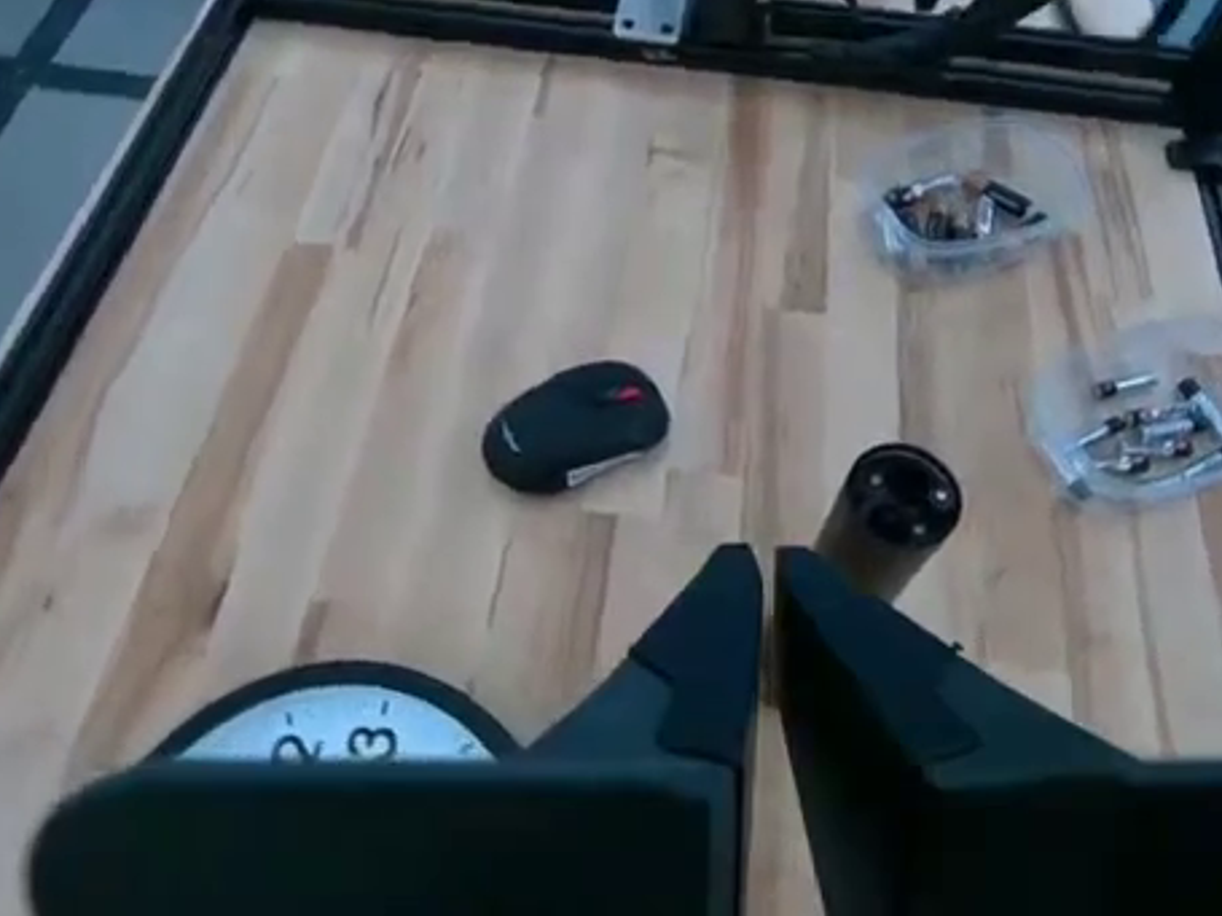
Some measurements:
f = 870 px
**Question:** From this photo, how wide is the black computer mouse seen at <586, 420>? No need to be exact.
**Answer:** 6 centimeters.

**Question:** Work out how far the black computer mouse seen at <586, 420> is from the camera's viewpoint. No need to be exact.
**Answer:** 49 centimeters.

